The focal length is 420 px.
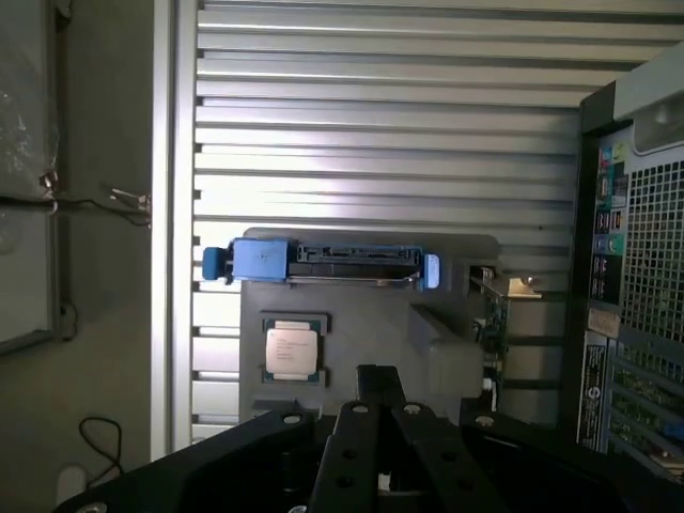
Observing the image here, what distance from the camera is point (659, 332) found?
0.268m

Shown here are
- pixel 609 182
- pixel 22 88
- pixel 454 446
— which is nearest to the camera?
pixel 454 446

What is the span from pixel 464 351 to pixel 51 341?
1253 mm

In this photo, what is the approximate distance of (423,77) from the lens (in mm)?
359

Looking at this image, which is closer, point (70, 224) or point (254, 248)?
point (254, 248)

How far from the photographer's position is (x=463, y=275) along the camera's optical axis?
356 mm

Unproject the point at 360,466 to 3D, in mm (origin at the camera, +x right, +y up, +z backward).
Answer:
(4, -40, -81)

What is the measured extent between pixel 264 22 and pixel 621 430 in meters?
0.443

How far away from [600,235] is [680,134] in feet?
0.313

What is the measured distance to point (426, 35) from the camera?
357 millimetres

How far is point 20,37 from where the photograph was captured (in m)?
1.040

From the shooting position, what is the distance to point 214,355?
1.222 ft

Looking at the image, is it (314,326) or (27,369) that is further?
(27,369)

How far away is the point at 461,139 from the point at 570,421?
256mm

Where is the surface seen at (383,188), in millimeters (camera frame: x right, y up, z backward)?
(36, 63, -365)

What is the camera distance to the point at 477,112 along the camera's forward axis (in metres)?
0.359

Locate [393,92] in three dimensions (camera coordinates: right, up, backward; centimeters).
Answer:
(4.5, 14.6, -36.1)

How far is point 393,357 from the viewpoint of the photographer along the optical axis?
1.184ft

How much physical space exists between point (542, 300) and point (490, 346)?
104 millimetres

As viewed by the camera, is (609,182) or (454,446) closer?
(454,446)

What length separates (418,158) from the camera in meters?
0.363

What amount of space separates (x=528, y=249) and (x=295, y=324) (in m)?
0.211

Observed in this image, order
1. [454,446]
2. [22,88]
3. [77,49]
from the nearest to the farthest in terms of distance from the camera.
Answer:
[454,446] < [22,88] < [77,49]
